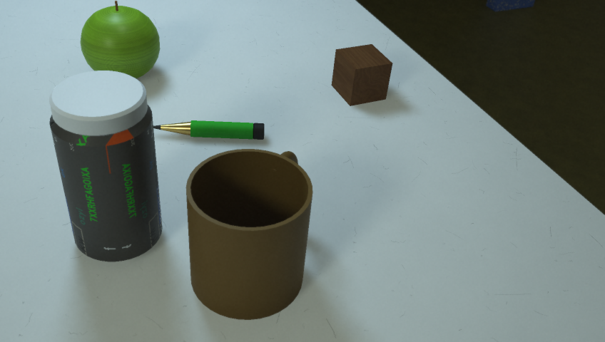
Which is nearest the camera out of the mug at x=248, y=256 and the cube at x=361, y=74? mug
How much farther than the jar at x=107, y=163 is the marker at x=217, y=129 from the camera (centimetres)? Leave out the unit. 18.9
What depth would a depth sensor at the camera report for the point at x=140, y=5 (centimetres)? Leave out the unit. 83.0
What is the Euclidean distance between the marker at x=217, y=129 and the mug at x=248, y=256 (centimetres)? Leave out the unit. 22.4
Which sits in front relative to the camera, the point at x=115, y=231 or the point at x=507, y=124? point at x=115, y=231
